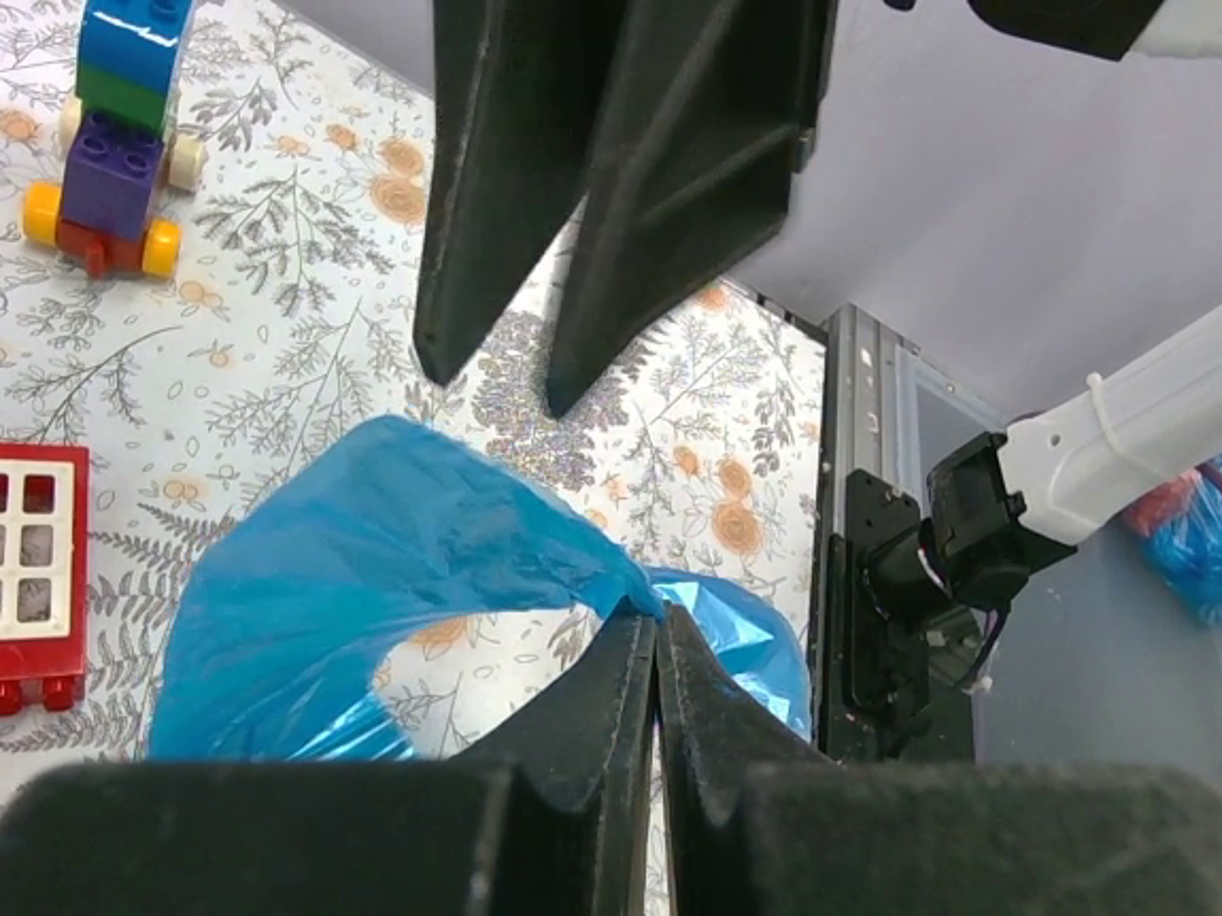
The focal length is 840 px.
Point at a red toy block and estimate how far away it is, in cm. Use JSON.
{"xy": [45, 479], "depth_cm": 31.9}
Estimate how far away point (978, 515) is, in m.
0.49
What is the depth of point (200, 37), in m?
0.51
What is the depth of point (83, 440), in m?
0.36
